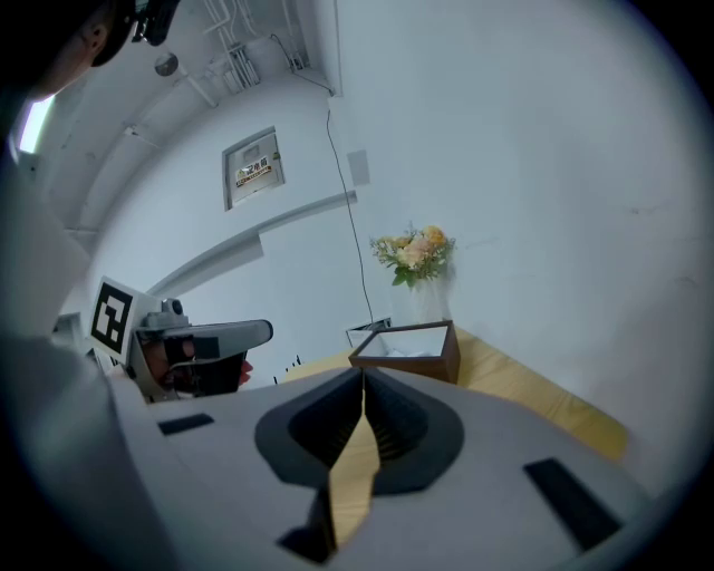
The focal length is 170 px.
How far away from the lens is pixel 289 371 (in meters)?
0.564

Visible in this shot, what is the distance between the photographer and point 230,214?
35.65 inches

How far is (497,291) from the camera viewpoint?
265 mm

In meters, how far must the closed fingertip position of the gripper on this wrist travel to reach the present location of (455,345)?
0.285

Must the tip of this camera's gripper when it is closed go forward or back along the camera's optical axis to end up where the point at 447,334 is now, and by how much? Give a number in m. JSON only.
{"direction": "forward", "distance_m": 0.176}

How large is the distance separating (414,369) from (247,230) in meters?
1.142

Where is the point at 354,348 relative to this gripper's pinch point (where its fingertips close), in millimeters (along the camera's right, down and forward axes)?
(-16, 185, 492)

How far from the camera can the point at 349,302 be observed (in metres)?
1.017

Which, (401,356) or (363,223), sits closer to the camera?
(401,356)

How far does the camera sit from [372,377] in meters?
0.093

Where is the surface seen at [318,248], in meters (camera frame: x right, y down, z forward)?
(-0.251, -0.217, 0.979)

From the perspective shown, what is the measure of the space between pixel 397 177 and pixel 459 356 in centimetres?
57.9

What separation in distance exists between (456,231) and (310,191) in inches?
34.65

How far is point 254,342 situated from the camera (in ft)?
0.465

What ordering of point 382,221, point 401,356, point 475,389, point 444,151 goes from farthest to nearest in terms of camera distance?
point 382,221
point 401,356
point 444,151
point 475,389

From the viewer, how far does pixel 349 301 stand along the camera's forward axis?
1016mm

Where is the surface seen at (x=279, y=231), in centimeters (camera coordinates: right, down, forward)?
(-50.2, -32.8, 96.0)

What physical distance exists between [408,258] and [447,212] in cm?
14.3

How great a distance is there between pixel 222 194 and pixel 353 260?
1.049 metres

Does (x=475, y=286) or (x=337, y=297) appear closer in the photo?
(x=475, y=286)

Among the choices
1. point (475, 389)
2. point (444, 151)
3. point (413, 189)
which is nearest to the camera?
point (475, 389)

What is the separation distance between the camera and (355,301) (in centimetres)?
101.6

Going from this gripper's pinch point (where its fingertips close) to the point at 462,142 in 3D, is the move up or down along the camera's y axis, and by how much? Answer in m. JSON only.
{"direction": "up", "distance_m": 0.300}

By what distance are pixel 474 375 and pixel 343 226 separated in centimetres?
93.8

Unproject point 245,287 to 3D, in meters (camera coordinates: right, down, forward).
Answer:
(-0.810, 0.020, 1.059)

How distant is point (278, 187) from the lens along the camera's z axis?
902 mm

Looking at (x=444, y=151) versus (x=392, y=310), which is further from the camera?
(x=392, y=310)
